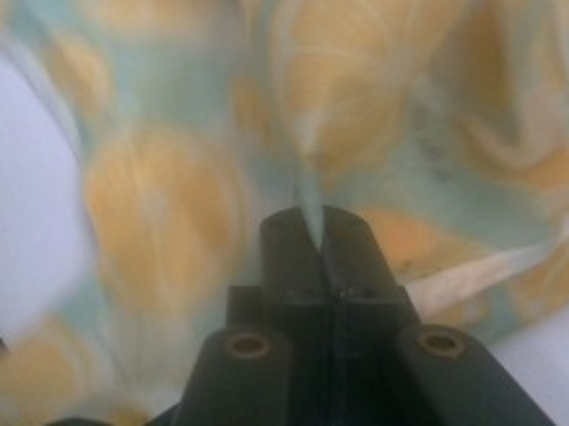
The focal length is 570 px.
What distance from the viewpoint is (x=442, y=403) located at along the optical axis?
0.201 feet

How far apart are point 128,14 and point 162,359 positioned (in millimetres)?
106

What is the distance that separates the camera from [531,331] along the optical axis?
12.5cm

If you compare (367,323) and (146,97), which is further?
(146,97)

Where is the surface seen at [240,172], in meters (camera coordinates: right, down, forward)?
(-0.011, -0.010, 0.138)

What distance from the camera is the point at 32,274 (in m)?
0.144

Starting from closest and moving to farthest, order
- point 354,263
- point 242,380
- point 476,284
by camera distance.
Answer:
point 242,380 → point 354,263 → point 476,284

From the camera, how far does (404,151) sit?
0.419 ft

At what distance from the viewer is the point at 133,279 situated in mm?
123

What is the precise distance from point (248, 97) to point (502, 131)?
0.208ft

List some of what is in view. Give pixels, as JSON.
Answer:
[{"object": "printed fabric", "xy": [359, 55]}]

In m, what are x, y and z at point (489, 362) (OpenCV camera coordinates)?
(0.025, 0.018, 0.070)

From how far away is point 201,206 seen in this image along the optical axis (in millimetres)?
132

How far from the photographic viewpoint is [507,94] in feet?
0.422

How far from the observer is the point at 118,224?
0.433 feet

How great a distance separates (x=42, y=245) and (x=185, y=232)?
0.046m

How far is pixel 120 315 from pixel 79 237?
37 millimetres

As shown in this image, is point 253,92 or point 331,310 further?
point 253,92
